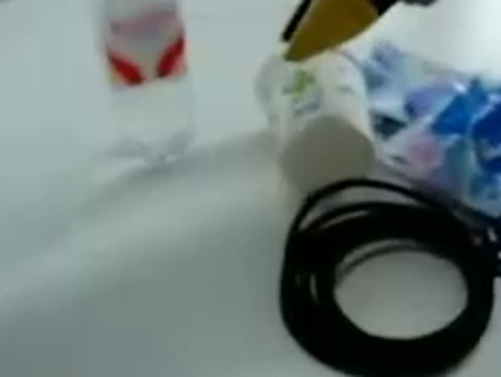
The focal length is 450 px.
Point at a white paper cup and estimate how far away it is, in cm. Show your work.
Location: (316, 102)
Opposite edges: (274, 131), (367, 103)
Apparent size = sqrt((367 - 274)^2 + (131 - 103)^2) = 97 px
True size: about 5.5 cm
Distance = focal length * true size / apparent size = 450 * 5.5 / 97 = 25.5 cm
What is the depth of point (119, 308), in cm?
21.0
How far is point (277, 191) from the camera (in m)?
0.268
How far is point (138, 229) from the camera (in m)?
0.247
